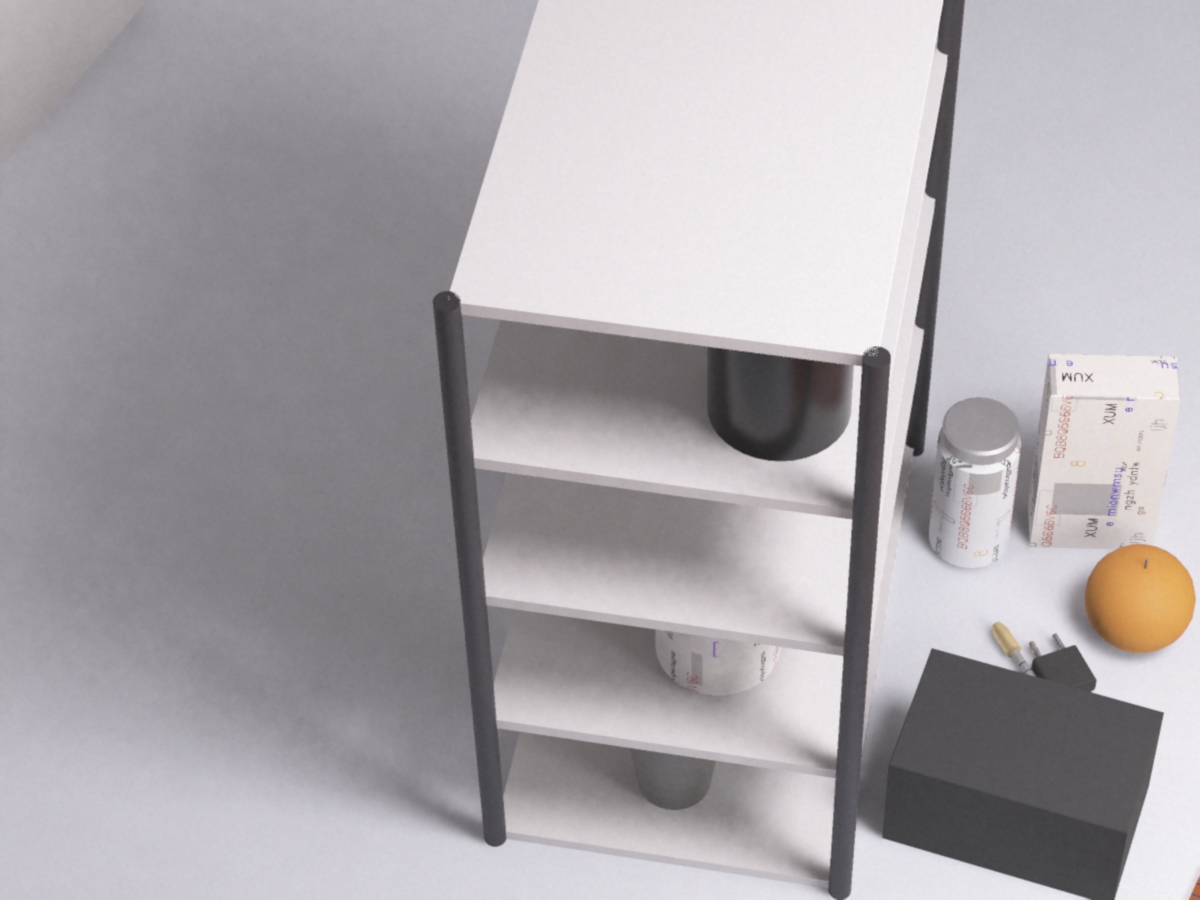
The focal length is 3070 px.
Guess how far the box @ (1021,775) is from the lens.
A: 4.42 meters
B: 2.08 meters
B
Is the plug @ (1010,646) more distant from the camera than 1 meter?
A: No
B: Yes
B
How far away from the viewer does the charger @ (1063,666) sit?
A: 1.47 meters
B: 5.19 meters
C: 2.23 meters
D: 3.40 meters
C
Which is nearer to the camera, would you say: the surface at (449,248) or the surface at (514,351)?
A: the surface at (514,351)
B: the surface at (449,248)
A
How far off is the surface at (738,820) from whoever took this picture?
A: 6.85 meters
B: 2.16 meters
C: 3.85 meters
B
